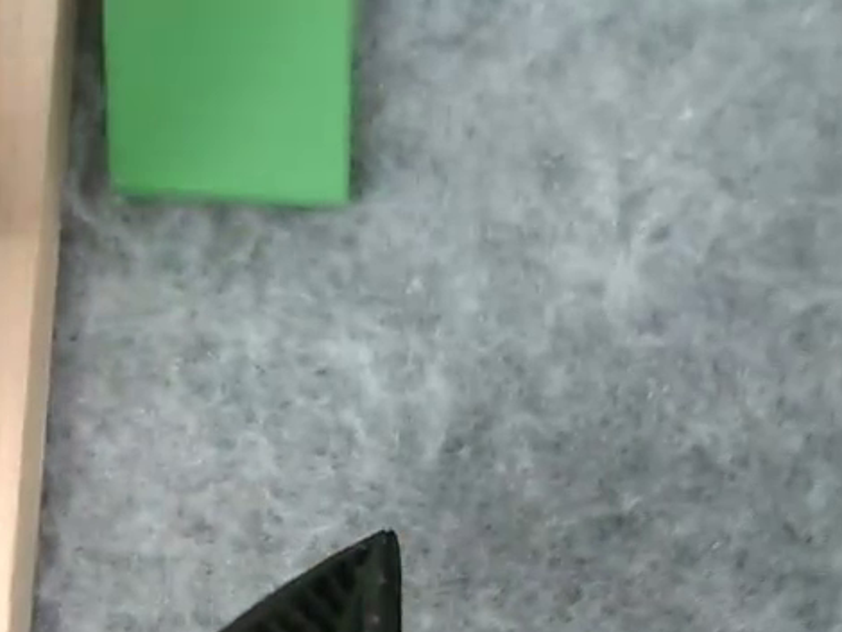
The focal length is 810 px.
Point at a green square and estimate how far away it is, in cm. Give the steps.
Position in the image: (226, 99)
Edges: (106, 103), (350, 103)
Apparent span = 350 − 106 = 244 px
Real span ≈ 3.9 cm
Depth = focal length × real span ÷ apparent span = 810 × 3.9 ÷ 244 = 12.9 cm
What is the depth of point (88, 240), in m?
0.14
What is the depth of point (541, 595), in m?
0.15
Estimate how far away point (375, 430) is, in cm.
14.4
